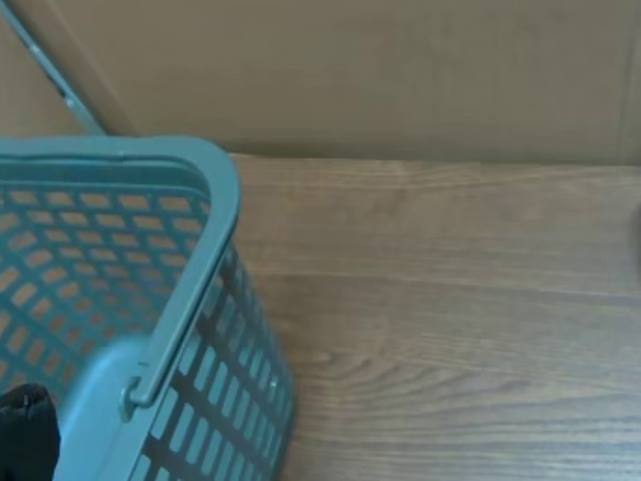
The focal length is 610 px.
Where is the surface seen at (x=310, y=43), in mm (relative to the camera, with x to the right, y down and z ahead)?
(-10, -212, 643)

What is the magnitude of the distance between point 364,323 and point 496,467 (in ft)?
0.60

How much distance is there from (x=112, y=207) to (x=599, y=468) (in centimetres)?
42.4

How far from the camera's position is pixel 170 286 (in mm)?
529

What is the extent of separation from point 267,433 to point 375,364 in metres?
0.14

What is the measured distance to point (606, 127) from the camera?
59.9 centimetres

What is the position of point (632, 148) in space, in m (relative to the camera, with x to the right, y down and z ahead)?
(0.328, -0.097, 0.608)

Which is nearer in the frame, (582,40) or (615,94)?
(582,40)

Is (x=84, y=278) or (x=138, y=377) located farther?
(x=84, y=278)

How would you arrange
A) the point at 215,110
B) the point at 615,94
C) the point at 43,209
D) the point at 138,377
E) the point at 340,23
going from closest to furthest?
the point at 138,377, the point at 43,209, the point at 615,94, the point at 340,23, the point at 215,110

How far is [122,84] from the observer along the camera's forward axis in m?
0.82

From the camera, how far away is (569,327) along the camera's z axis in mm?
540

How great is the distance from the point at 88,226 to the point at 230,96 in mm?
321

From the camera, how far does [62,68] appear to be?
0.84 metres

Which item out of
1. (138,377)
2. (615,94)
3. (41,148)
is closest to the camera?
(138,377)

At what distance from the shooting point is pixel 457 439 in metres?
0.51

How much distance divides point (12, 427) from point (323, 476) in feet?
1.56

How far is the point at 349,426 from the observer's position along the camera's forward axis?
1.800 ft

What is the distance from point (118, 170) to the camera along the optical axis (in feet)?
1.39

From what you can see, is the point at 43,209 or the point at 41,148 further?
the point at 43,209

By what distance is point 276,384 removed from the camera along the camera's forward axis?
490 mm

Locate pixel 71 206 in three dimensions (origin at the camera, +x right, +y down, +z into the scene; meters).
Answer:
(-0.190, -0.027, 0.477)

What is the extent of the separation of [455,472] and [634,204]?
32.2cm
